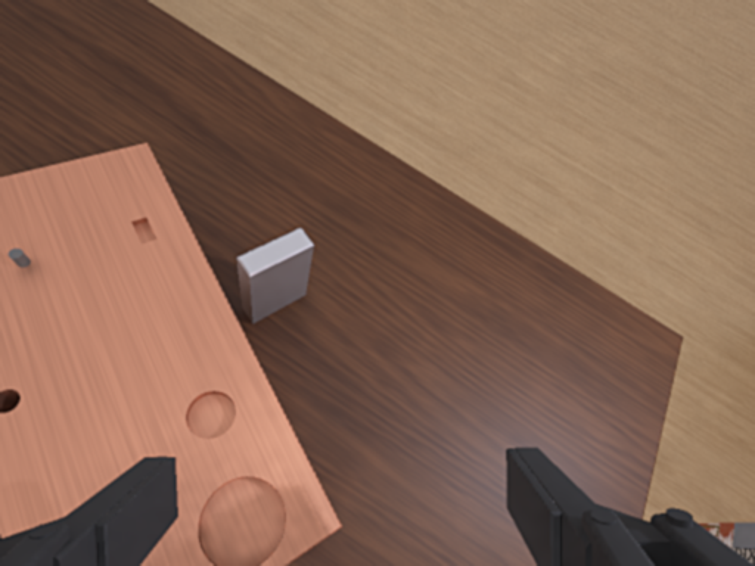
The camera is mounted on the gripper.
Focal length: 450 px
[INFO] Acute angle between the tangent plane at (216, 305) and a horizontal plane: 0 degrees
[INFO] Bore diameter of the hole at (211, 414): 2 cm
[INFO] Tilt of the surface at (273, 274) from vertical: 0 degrees
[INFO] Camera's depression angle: 59 degrees
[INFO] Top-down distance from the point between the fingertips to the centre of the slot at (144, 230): 14 cm
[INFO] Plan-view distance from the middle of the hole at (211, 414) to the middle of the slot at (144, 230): 9 cm
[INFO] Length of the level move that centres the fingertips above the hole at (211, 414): 5 cm
